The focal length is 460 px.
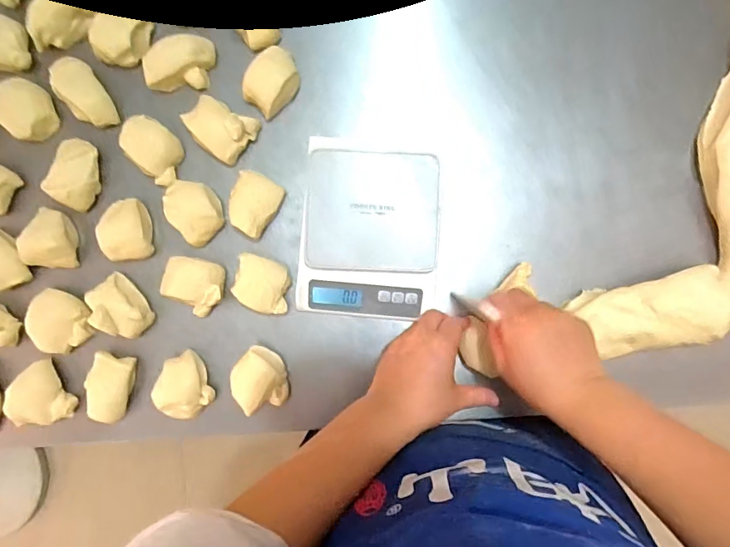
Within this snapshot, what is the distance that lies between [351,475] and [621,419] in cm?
20.8

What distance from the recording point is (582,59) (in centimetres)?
52.1

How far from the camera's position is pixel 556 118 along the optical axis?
20.53 inches

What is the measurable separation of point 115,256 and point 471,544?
0.440 meters

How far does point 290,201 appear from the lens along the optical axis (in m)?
0.521

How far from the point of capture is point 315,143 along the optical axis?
496 millimetres

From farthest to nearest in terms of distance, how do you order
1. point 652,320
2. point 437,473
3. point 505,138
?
point 505,138
point 652,320
point 437,473

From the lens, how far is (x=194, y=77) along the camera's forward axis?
0.503 metres

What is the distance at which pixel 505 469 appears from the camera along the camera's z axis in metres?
0.345

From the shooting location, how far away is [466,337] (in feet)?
1.617

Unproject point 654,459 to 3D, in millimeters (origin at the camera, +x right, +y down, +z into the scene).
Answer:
(199, 128, 319)

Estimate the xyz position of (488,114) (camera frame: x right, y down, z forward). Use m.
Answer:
(0.140, -0.180, 0.525)

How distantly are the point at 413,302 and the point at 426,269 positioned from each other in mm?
38

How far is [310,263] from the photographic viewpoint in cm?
48.8

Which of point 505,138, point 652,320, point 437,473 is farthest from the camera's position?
point 505,138

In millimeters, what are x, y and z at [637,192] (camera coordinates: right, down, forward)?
(305, -91, 520)

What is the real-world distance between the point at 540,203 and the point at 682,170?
0.537 feet

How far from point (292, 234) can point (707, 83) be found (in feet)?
1.609

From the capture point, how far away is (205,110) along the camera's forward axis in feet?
1.611

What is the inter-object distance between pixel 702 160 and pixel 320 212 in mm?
417

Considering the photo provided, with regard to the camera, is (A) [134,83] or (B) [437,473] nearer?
(B) [437,473]

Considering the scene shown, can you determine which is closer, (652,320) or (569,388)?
(569,388)
